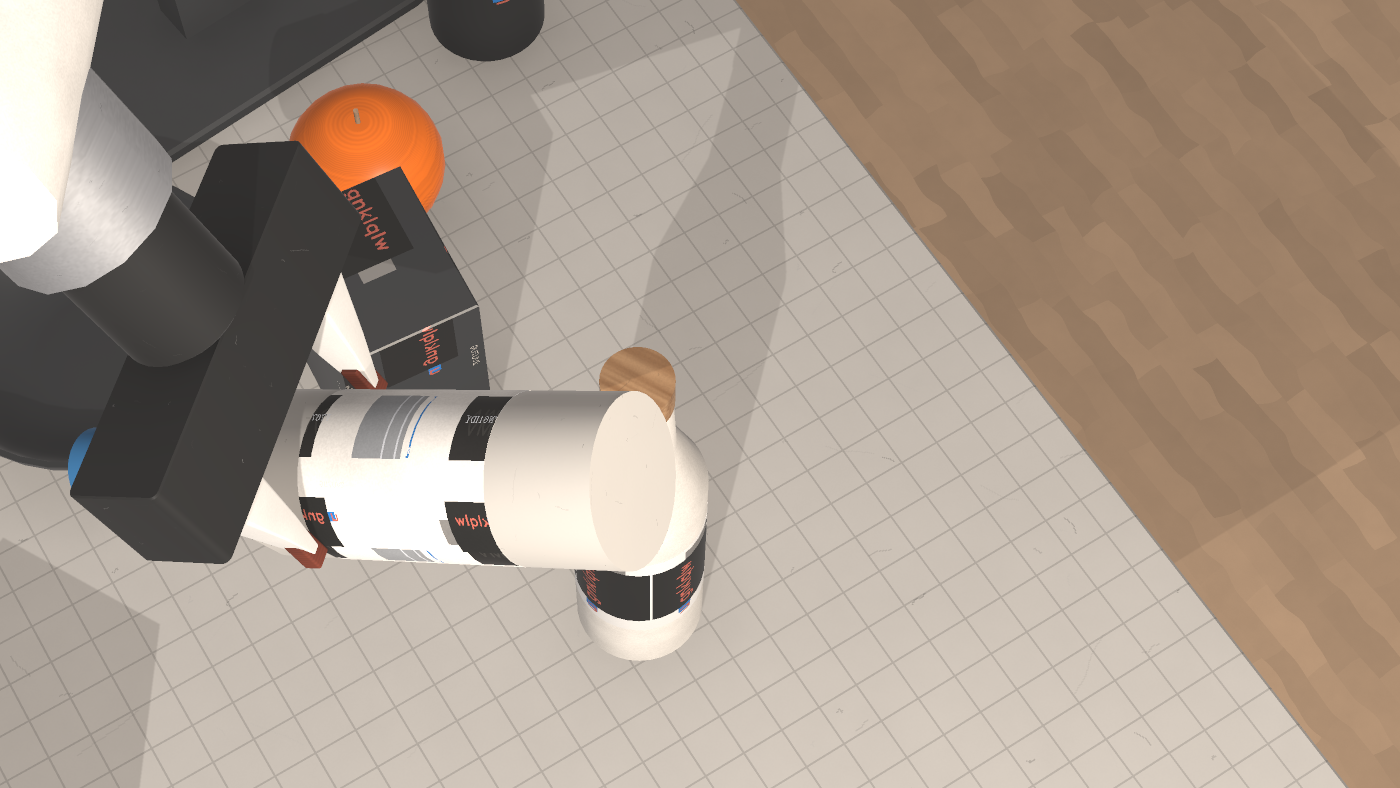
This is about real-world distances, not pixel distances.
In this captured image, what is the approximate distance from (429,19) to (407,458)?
534 millimetres

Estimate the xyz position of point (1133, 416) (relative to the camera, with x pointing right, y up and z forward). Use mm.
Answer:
(348, -18, 1880)

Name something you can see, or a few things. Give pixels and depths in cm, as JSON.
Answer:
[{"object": "bottle", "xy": [474, 476], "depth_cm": 77.1}]

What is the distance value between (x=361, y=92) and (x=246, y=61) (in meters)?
0.11

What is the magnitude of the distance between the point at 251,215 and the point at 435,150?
0.41 m

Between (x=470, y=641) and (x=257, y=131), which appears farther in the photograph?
(x=257, y=131)

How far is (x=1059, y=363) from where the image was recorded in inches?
74.84

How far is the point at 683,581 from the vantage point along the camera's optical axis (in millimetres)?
1041

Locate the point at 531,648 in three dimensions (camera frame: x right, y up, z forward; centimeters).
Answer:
(-8.0, -12.1, 111.1)

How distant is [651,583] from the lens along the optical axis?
1.02 m

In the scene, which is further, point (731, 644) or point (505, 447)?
point (731, 644)

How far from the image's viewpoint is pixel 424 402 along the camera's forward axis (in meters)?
0.80

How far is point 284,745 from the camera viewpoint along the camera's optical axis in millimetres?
1087

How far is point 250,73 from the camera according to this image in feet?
4.08

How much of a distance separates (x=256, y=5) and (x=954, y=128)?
0.87 m

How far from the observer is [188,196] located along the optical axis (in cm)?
117.2

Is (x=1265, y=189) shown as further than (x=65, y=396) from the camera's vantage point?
Yes

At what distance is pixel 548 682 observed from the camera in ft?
3.62
